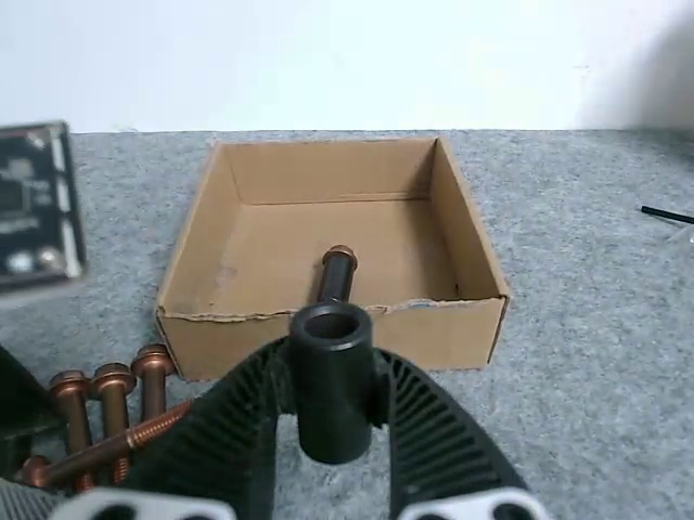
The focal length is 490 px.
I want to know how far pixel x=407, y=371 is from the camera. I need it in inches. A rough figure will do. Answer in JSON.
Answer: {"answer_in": 5}
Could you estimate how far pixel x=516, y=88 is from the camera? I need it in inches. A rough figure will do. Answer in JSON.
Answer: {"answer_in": 17}
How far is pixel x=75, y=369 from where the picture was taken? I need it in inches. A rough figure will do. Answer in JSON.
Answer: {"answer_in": 9}
